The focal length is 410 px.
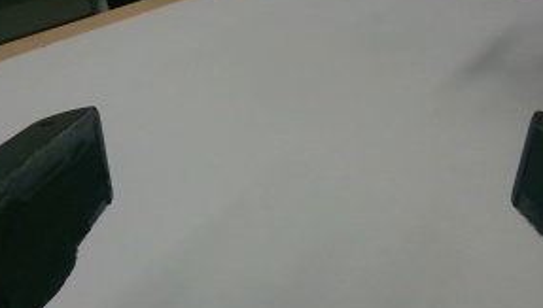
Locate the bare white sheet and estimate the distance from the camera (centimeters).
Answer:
(288,101), 29.0 centimeters

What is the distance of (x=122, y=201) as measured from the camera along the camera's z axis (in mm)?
216

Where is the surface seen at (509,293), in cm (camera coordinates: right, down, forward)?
(9.5, 5.6, 16.2)

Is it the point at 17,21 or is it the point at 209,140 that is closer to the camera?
the point at 209,140

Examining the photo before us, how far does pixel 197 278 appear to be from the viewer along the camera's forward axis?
175 millimetres

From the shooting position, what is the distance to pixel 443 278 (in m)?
0.169

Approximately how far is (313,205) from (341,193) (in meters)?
0.017

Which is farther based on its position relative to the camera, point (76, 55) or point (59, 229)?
point (76, 55)

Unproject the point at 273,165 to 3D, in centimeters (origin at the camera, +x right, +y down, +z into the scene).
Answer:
(0.1, 0.6, 23.4)

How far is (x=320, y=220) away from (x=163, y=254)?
0.243ft

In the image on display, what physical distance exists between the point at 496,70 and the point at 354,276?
0.231m

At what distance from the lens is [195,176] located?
0.750 feet

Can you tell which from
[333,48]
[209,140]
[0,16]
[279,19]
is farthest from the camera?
[0,16]

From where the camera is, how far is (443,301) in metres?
0.161

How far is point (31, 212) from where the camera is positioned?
2.60 inches

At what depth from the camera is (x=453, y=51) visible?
342 mm

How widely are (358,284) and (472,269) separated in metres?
0.049

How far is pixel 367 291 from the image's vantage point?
166 mm
